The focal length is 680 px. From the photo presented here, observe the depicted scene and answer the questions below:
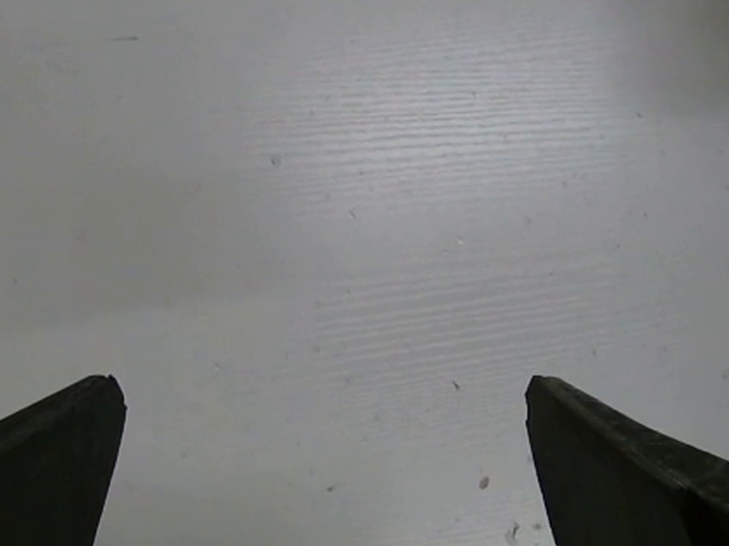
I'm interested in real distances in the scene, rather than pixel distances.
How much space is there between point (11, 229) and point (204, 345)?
9.4 centimetres

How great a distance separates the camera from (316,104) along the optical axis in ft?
0.989

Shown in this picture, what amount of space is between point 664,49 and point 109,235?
268 millimetres

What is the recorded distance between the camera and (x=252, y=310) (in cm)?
29.2

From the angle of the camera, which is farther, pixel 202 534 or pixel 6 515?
pixel 202 534

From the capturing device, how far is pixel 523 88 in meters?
0.315

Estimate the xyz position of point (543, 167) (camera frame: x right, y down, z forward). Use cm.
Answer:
(8.2, -4.8, 31.4)

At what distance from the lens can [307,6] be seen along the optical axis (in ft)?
0.995

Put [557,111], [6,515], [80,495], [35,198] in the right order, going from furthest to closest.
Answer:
1. [557,111]
2. [35,198]
3. [80,495]
4. [6,515]

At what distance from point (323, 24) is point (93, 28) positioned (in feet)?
0.322

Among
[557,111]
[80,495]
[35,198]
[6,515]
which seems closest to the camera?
[6,515]

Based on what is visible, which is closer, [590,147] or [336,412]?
[336,412]

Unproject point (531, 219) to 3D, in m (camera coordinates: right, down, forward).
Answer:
(0.076, -0.024, 0.312)

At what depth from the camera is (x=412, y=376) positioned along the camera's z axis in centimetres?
30.1

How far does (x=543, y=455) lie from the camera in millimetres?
138

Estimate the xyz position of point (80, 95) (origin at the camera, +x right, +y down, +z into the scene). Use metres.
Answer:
(-0.121, -0.075, 0.287)

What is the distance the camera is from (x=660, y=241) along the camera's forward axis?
320mm

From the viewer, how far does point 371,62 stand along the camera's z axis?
306mm

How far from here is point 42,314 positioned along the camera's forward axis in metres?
0.280

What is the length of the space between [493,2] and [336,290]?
0.491ft

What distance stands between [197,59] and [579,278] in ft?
0.646

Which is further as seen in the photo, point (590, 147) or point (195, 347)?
point (590, 147)

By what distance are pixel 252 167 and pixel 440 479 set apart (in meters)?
0.162
